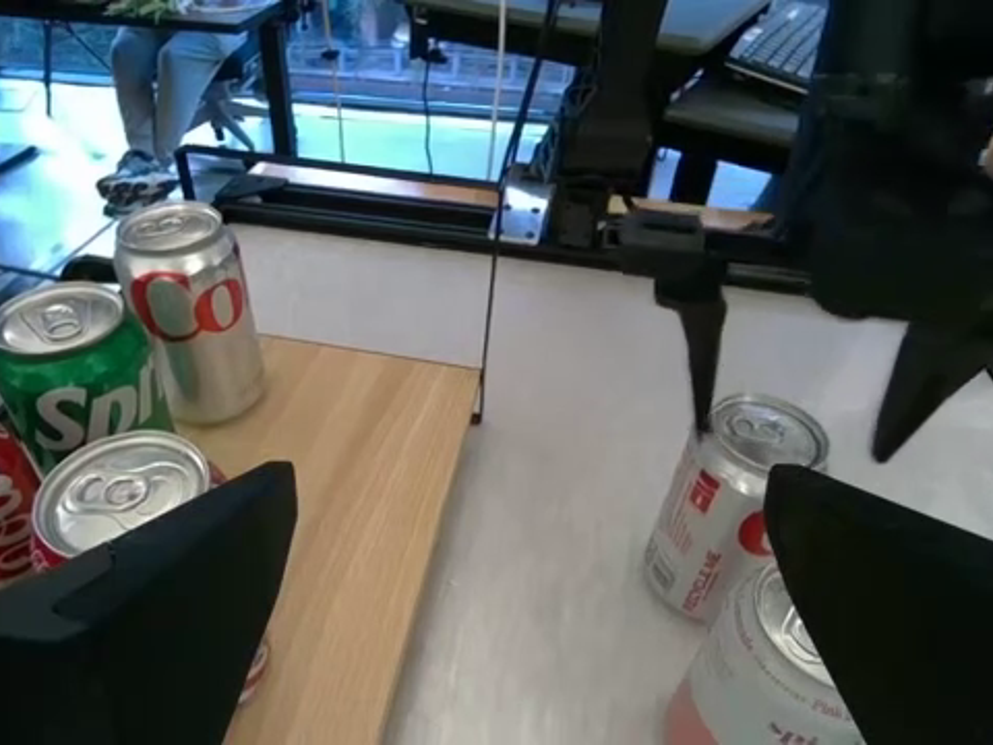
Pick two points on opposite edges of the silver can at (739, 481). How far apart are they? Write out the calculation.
Real size ≈ 12.7 cm
Opposite edges: (669, 605), (786, 402)
Size in the image = √((786 - 669)² + (605 - 402)²) = 234 px
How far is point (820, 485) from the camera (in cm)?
9.4
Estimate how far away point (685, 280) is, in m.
0.278
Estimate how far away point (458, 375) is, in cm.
45.0
